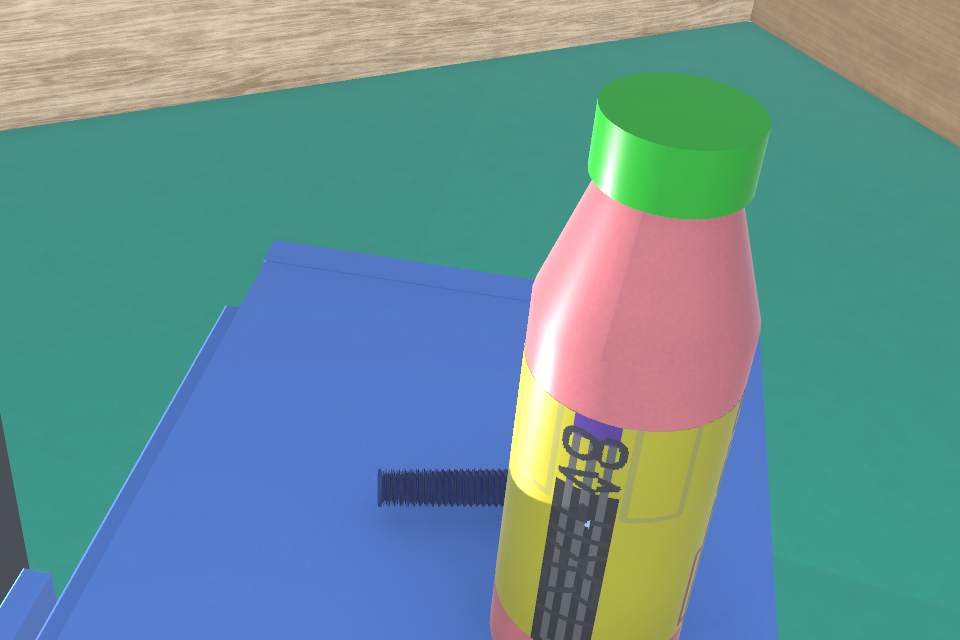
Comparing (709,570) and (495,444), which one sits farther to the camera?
(495,444)

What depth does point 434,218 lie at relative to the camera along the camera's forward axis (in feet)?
9.66

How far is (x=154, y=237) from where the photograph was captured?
2777mm

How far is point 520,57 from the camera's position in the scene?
3751mm

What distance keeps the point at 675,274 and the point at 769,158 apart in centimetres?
324.6

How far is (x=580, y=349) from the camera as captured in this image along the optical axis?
22.2cm

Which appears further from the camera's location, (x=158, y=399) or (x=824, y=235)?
(x=824, y=235)

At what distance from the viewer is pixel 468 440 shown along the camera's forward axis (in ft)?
1.12

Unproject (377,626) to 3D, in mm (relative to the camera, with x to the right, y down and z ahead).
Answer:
(-24, 71, 286)

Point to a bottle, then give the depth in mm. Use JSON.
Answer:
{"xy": [633, 368], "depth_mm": 219}

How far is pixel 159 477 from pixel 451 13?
11.084 feet

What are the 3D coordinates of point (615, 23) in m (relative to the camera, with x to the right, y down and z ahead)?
(0.426, -0.932, 3.881)

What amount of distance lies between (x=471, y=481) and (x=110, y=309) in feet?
7.75

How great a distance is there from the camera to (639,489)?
9.24 inches

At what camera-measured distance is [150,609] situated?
0.28 m

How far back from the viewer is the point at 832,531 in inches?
86.16

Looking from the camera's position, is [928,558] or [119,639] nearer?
[119,639]

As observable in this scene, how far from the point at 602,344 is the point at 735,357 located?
2.5cm
